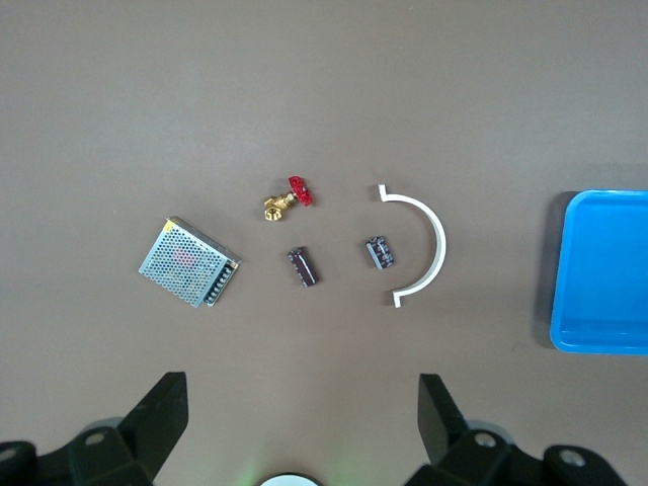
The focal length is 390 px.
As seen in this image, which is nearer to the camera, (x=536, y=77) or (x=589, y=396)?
(x=536, y=77)

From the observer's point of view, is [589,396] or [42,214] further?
[589,396]

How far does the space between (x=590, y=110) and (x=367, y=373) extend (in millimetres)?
552

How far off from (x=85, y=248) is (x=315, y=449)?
0.529m

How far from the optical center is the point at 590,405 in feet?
2.243

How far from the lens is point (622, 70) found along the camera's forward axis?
592 mm

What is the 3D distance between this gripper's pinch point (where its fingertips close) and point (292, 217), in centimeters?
48.6

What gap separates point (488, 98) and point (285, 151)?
1.067ft

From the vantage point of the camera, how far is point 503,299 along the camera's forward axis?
0.653m

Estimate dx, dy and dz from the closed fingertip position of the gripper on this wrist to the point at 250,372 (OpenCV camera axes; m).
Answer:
(-0.123, 0.155, 0.517)

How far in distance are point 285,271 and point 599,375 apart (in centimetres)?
57.2

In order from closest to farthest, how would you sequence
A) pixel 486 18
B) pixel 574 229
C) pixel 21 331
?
pixel 486 18, pixel 574 229, pixel 21 331

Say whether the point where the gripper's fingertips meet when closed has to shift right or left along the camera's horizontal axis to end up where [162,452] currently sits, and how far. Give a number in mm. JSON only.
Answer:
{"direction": "left", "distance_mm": 45}

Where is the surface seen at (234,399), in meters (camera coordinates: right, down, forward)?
(-0.164, 0.269, 0.690)

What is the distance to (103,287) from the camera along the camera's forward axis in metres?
0.659

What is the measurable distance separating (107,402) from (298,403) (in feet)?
1.117

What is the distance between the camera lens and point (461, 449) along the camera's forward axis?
0.102 m

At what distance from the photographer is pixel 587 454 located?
0.313ft

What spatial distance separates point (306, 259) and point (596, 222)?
18.61 inches

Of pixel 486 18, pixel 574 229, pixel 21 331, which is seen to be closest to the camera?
pixel 486 18

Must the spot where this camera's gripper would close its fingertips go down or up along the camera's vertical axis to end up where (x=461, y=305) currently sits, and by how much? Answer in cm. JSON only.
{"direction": "down", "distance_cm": 3.5}

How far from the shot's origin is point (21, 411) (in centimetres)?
69.9

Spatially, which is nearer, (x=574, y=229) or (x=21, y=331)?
(x=574, y=229)

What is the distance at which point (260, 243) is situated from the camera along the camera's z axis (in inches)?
25.33

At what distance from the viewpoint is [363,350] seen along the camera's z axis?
672 millimetres

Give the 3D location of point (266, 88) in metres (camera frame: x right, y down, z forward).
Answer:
(-0.093, -0.245, 0.603)

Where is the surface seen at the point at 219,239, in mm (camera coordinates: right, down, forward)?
(-177, -13, 643)
